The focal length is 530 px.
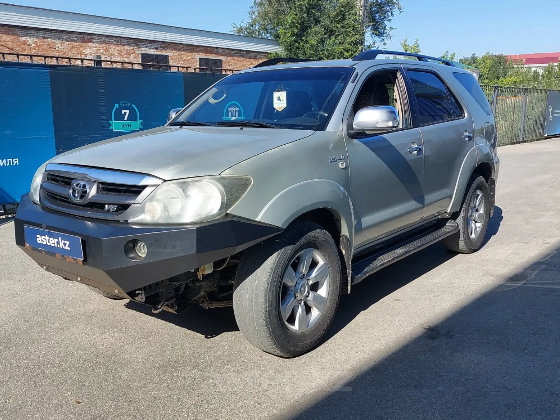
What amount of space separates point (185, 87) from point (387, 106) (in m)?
7.42

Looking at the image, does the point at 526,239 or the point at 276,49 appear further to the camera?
the point at 276,49

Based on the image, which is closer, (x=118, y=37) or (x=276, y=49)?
(x=118, y=37)

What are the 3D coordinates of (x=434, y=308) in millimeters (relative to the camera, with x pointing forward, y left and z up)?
(4347, -1262, -806)

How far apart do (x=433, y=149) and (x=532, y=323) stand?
1668 mm

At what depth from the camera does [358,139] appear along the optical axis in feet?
12.8

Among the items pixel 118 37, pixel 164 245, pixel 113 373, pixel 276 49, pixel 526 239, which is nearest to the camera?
pixel 164 245

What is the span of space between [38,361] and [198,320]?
117 centimetres

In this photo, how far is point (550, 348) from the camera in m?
3.59

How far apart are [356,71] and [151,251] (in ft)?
7.32

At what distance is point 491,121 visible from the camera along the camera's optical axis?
6.07 m

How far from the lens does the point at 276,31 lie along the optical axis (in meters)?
38.7

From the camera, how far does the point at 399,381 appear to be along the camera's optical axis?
3.18 metres

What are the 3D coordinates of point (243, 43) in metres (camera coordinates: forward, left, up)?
(28.00, 1.92, 8.82)

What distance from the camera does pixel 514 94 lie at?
21.2 m

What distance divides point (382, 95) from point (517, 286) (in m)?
2.15

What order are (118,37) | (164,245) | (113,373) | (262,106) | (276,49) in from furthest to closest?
(276,49)
(118,37)
(262,106)
(113,373)
(164,245)

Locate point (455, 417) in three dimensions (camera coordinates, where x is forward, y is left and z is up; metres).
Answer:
(2.80, -0.92, -1.09)

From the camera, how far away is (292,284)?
3.37m

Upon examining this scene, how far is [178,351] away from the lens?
362cm

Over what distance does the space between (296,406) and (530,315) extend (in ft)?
7.40

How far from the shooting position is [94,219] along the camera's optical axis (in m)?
3.03

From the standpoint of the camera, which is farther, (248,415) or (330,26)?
(330,26)
